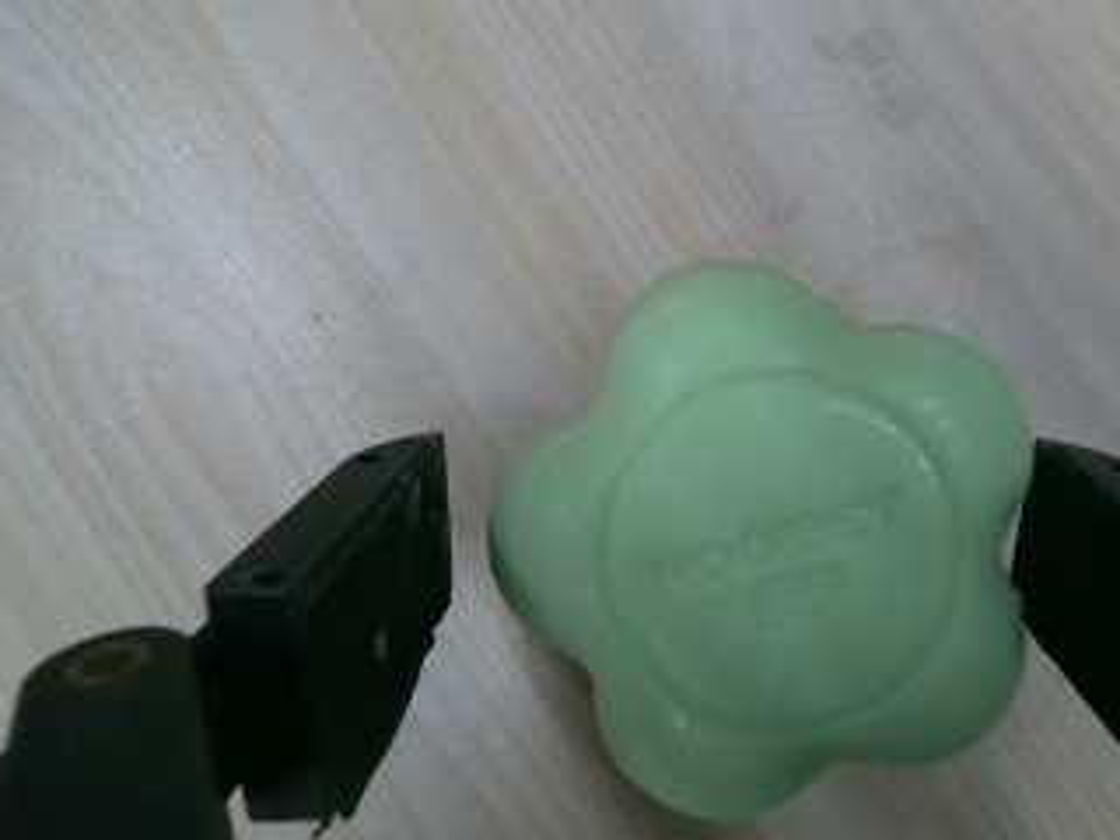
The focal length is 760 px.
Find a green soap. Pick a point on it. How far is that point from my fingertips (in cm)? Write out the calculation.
Where the fingertips would meet: pixel (717, 464), depth ≈ 11.2 cm
Green soap: pixel (747, 530), depth ≈ 8.2 cm
Ahead = object depth − fingertip depth = 8.2 − 11.2 = -3.0 cm
Right of the fingertips ≈ 0.1 cm
Down from the fingertips ≈ 0.5 cm
Straight-line distance = √(ahead² + right² + down²) = √((-3.0)² + 0.1² + 0.5²) = 3.0 cm
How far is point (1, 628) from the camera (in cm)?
11.7
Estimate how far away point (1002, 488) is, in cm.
8.7
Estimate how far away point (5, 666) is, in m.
0.12
